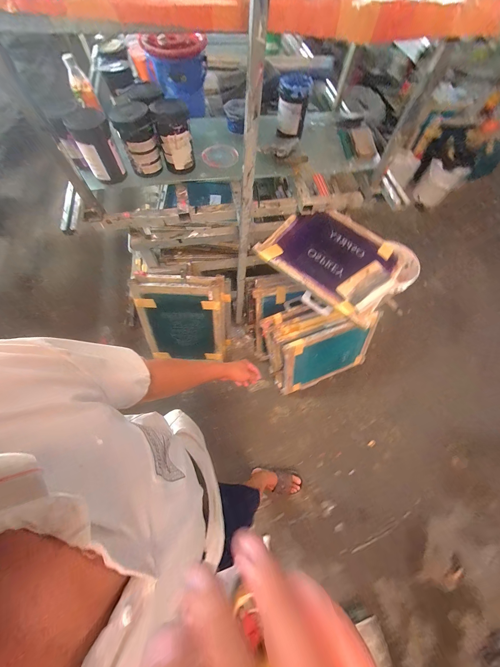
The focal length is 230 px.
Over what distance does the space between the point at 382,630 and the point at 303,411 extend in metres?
0.89

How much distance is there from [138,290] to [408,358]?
167.4 centimetres

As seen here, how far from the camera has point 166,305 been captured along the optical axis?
1123mm

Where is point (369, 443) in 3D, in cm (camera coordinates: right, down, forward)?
(67.8, 62.3, 132.8)

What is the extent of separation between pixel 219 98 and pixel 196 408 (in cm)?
162.5

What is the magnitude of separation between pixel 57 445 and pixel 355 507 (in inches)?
58.53

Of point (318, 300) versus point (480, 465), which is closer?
point (318, 300)

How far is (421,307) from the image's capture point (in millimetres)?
1849

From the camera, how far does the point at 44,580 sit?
0.492 feet

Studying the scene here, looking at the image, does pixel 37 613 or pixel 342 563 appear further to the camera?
pixel 342 563

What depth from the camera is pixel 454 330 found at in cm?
175.1

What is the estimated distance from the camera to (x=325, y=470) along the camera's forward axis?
126.6cm

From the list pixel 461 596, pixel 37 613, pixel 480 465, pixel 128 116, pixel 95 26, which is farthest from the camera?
pixel 480 465

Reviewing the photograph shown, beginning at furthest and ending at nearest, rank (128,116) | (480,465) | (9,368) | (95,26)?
1. (480,465)
2. (128,116)
3. (95,26)
4. (9,368)

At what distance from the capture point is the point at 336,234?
37.25 inches

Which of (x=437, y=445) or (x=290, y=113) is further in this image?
(x=437, y=445)

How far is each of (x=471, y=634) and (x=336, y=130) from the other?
2.23 m

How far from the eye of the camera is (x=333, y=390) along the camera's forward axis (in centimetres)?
144.5

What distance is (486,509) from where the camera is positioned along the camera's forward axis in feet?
4.05

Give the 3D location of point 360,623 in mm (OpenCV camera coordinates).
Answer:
(458, 1202, 974)

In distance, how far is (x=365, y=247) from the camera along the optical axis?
36.46 inches

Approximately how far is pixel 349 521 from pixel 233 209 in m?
1.56

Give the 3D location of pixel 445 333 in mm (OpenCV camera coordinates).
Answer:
(1427, 1, 1719)
